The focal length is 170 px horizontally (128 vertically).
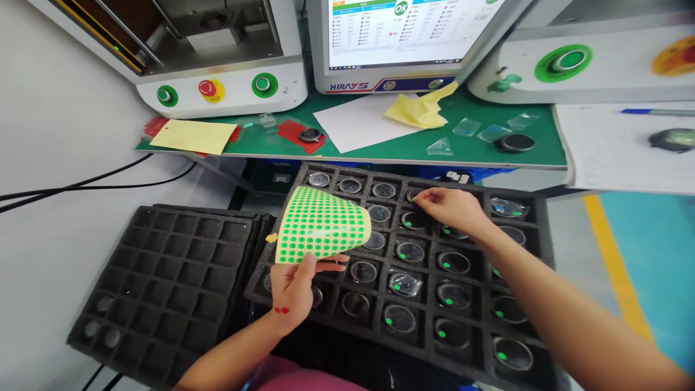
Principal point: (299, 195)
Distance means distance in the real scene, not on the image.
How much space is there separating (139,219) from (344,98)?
2.237ft

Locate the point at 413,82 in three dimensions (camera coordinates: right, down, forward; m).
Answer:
(0.252, -0.332, 0.384)

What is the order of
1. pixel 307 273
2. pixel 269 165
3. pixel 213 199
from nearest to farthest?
1. pixel 307 273
2. pixel 213 199
3. pixel 269 165

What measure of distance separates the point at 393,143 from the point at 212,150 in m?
0.377

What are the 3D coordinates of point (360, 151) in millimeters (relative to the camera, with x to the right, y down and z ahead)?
(118, -114, 335)

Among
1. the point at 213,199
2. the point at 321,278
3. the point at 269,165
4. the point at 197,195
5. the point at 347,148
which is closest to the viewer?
the point at 321,278

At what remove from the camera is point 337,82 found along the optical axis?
0.358 meters

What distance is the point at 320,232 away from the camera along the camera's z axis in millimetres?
210

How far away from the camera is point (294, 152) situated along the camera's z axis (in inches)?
14.37

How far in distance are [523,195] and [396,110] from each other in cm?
30.6

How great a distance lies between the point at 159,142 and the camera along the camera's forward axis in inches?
16.78

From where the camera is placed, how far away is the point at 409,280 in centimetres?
28.6

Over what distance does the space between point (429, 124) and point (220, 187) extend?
835 mm

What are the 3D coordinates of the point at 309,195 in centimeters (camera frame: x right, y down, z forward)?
(1.7, -0.2, 28.7)

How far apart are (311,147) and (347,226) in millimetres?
239

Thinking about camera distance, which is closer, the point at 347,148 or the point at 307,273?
the point at 307,273

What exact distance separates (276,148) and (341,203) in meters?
0.231

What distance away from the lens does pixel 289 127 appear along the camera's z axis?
1.288ft

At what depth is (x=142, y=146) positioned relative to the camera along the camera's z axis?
46.0 centimetres

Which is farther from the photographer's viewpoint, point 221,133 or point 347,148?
point 221,133

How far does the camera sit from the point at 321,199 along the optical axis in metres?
0.268

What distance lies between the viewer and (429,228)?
31.4 centimetres

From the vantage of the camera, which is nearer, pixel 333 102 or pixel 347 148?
pixel 347 148
